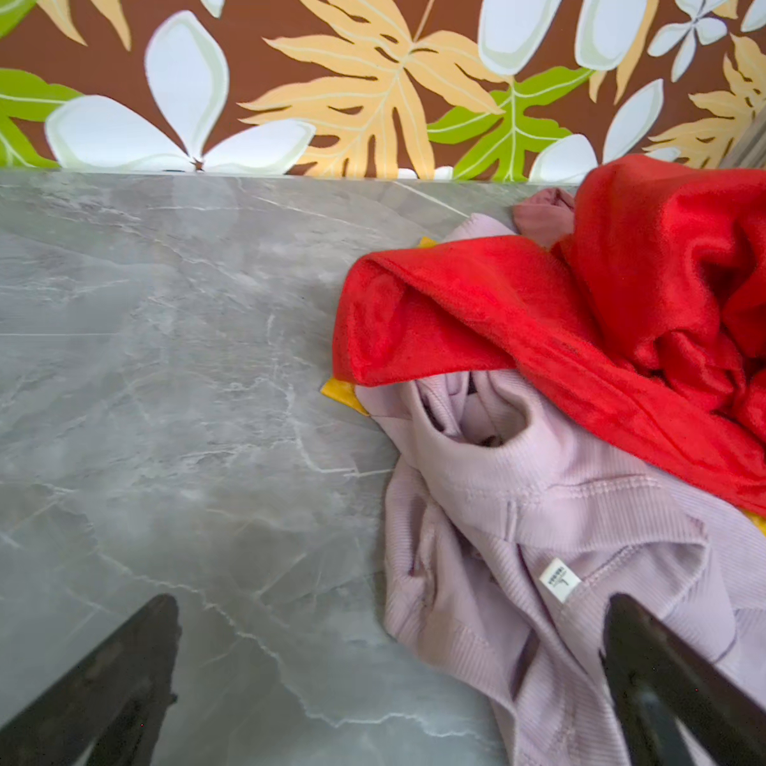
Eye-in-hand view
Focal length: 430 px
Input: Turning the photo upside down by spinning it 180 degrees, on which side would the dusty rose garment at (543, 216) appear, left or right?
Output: left
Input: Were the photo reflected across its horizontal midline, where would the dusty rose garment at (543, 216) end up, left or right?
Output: right
